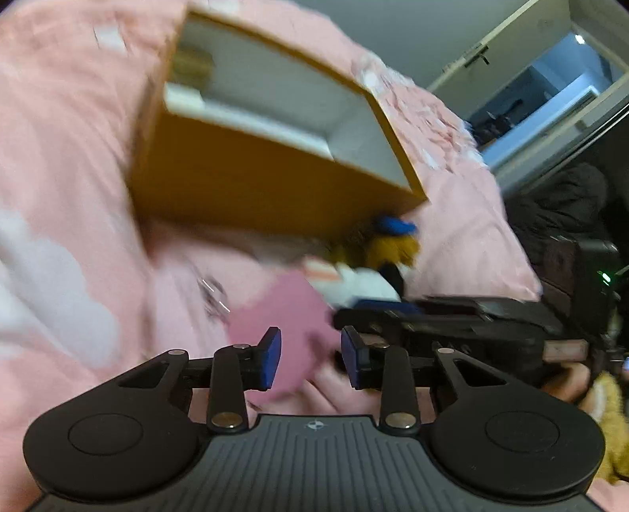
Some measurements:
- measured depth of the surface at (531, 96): 2986 millimetres
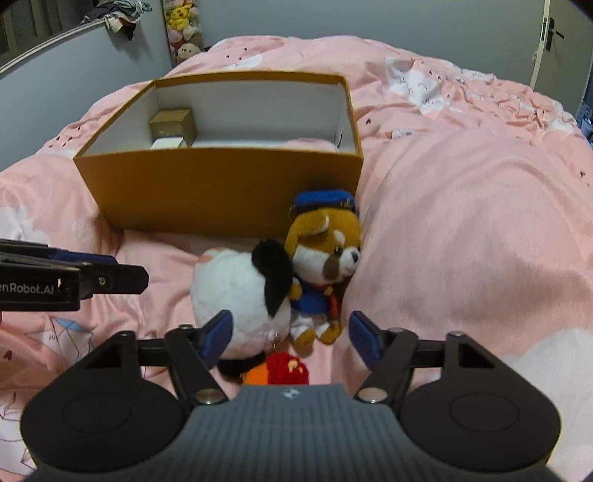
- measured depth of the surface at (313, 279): 210 millimetres
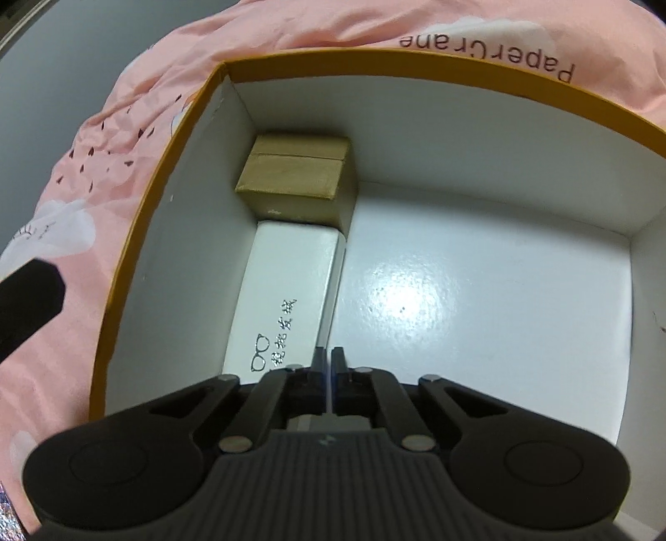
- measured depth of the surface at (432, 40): 215 millimetres
